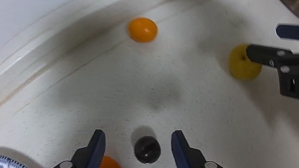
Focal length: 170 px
(1) Find the true width of the dark plum near (147,149). Report lengths in inches. Roughly is fine.
Solution: 1
(2) Let me know the depth of the dark plum near (147,149). Report lengths in inches. Roughly is fine.
Solution: 6
